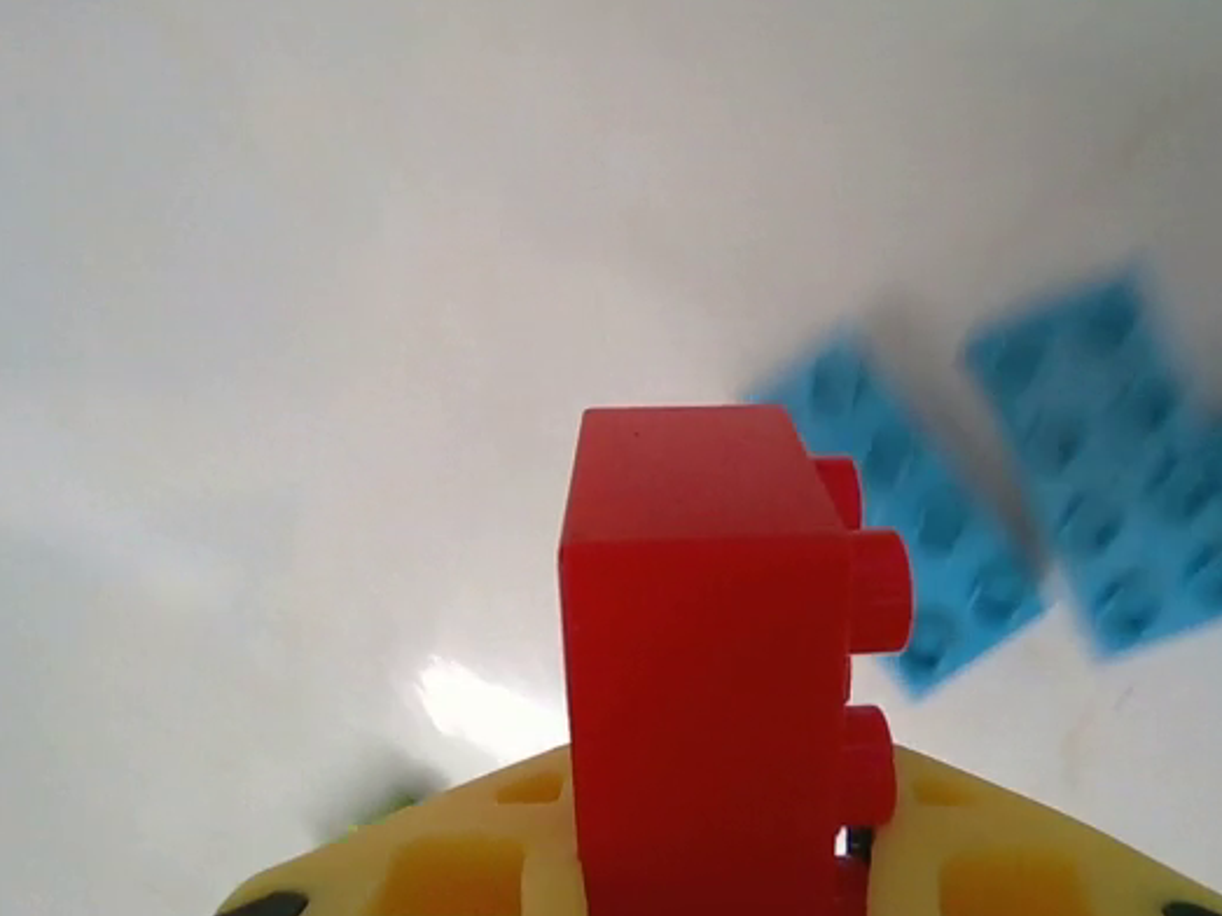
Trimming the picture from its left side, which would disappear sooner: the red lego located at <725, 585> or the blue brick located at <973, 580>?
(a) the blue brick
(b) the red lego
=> b
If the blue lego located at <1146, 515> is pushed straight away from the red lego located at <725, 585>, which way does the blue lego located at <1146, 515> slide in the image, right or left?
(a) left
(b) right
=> b
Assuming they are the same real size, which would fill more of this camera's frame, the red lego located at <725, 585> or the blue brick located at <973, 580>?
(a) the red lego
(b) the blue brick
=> a
